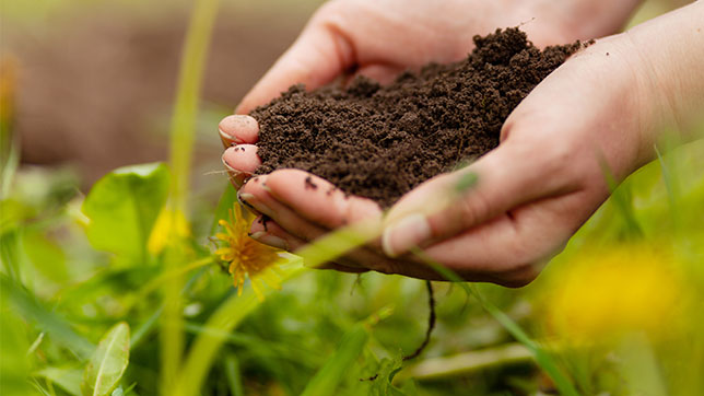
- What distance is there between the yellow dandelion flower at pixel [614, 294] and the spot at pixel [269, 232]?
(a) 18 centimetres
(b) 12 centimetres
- b
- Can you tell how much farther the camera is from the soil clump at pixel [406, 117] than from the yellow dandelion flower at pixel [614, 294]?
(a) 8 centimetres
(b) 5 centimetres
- a
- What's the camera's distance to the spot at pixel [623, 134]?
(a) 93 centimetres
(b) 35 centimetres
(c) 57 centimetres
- b
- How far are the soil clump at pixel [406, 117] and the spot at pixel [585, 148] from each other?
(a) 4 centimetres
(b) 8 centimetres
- b
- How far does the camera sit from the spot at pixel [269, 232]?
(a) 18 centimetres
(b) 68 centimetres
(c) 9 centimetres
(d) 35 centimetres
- d
